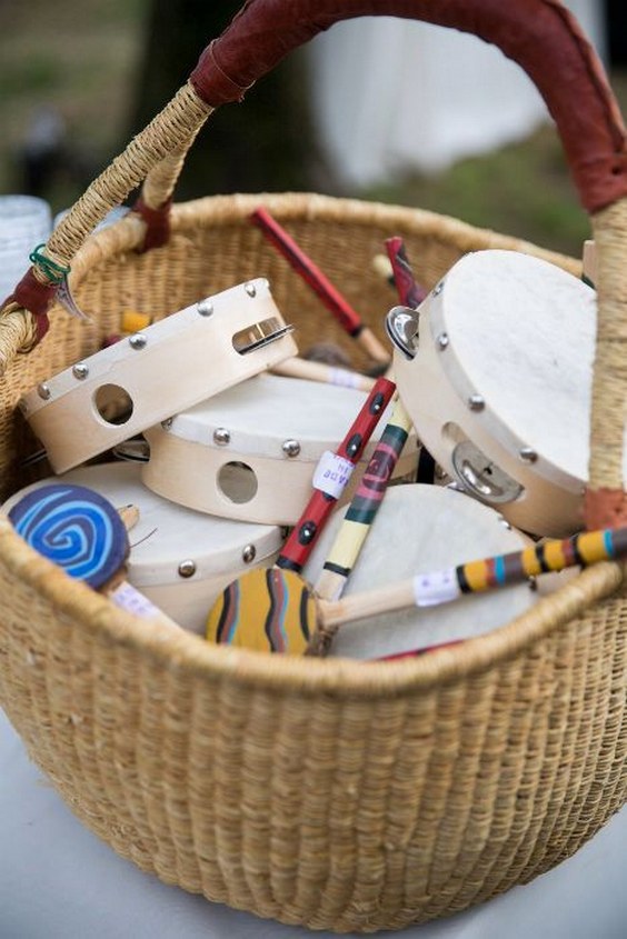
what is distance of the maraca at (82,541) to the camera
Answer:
81.0 cm
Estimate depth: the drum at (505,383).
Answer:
81.2 cm
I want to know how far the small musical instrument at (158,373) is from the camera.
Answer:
87.4 cm
